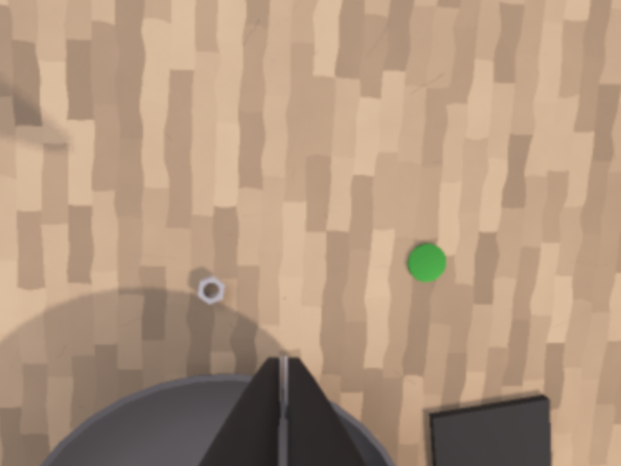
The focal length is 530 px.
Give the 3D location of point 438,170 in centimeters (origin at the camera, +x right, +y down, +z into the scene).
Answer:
(6.8, -3.4, 28.6)

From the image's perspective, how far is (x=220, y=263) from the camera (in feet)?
0.903

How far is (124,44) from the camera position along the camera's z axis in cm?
24.9

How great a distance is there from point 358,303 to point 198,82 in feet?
0.470

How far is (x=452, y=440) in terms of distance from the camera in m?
0.309

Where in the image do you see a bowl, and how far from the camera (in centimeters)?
[155,463], 28.4 centimeters

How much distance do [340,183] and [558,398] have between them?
18.5cm

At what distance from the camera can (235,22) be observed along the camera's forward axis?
256 millimetres

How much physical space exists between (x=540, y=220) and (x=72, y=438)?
26.1cm

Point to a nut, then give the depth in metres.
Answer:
[212,297], 0.273 metres

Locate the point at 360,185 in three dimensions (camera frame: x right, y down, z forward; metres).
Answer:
(0.026, -0.025, 0.280)

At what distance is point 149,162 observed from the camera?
0.854 feet

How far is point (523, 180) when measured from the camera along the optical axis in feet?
0.967

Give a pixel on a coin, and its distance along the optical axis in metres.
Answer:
[427, 262], 0.292 metres

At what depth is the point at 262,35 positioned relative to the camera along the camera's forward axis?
25.9 centimetres

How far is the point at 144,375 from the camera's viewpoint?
0.915ft

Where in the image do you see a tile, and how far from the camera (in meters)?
[491, 460], 0.315 meters
